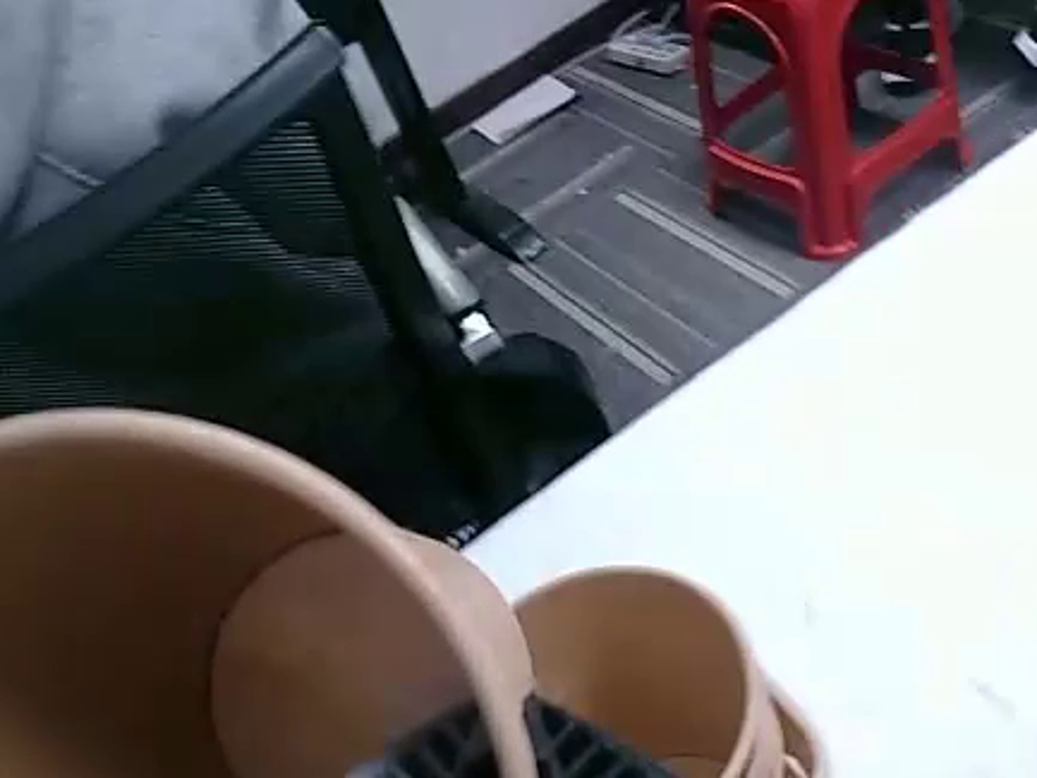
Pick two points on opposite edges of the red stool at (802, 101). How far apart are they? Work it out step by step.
Real size ~ 33.3 cm
Endpoints: (703, 113), (953, 84)
Size in the image = sqrt((953 - 703)**2 + (113 - 84)**2) = 252 px
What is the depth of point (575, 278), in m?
1.634
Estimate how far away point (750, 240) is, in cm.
156.8
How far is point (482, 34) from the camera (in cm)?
197.8
